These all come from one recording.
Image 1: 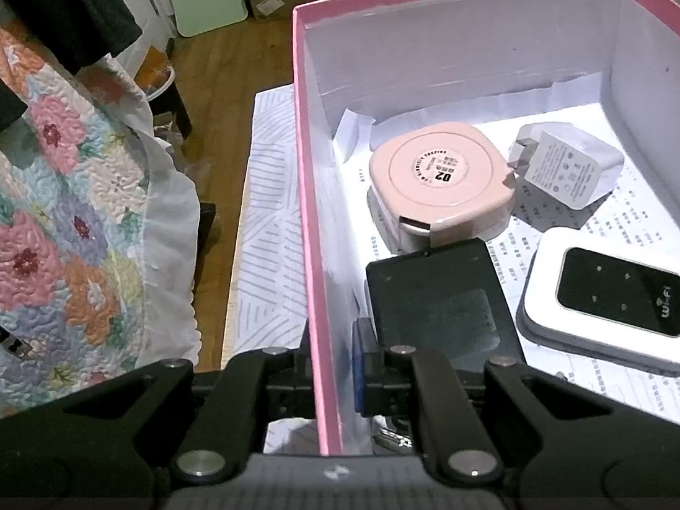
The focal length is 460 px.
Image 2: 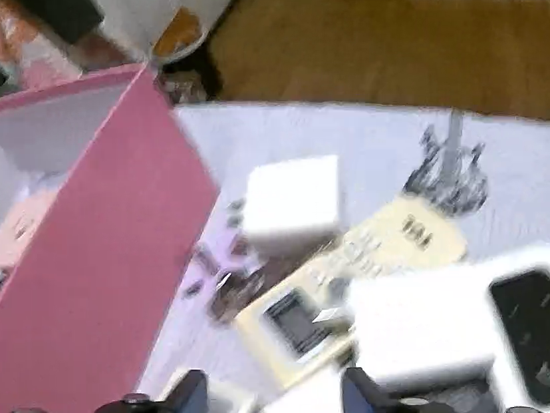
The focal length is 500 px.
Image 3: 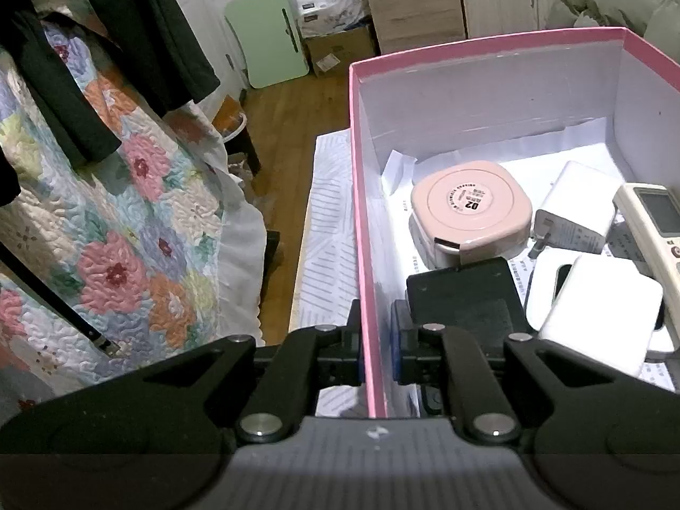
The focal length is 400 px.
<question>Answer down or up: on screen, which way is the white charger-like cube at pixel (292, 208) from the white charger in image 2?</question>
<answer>Up</answer>
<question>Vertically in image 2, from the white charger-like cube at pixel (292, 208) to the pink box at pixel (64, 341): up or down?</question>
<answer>Down</answer>
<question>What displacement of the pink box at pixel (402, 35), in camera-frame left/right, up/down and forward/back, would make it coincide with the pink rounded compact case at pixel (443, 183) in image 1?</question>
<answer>Right: 1.8 cm, down: 8.3 cm, back: 1.0 cm</answer>
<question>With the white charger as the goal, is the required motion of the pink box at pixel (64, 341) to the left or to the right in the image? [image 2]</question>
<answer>Right</answer>
